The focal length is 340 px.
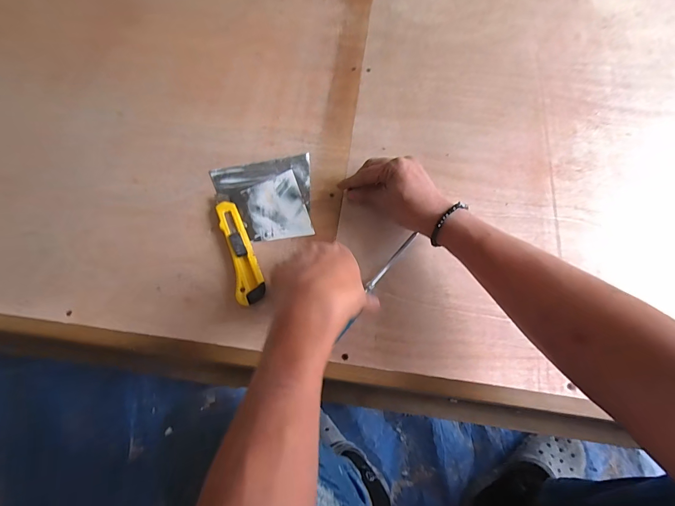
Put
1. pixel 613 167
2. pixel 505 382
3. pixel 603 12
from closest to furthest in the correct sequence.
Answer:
pixel 505 382 → pixel 613 167 → pixel 603 12

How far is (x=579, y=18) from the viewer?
620mm

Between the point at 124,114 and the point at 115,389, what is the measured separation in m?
0.574

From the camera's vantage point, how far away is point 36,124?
1.631ft

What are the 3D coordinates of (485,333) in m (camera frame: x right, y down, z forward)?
(0.182, 0.099, 0.418)

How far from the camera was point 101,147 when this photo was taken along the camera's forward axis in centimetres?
49.5

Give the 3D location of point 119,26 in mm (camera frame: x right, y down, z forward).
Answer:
(-366, -382, 570)

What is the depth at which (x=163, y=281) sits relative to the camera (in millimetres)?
435

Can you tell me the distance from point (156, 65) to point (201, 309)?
0.423 m

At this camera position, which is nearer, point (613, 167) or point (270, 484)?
point (270, 484)

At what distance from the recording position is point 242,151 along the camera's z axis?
1.678 ft

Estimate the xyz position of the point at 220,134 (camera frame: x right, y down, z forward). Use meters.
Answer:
(-0.180, -0.182, 0.524)

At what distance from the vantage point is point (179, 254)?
44.9 centimetres

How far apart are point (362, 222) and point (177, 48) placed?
1.453 feet

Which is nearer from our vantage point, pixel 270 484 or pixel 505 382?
pixel 270 484

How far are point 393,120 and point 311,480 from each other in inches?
19.07

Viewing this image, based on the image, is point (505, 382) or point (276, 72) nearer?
point (505, 382)

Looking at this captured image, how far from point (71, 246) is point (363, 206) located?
392 millimetres

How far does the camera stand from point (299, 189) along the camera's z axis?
48.6cm

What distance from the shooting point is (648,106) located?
0.547 m

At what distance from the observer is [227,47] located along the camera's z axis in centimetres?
57.9

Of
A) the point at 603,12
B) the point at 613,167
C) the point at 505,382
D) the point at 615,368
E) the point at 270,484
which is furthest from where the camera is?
the point at 603,12

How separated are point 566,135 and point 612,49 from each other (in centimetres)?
22.7
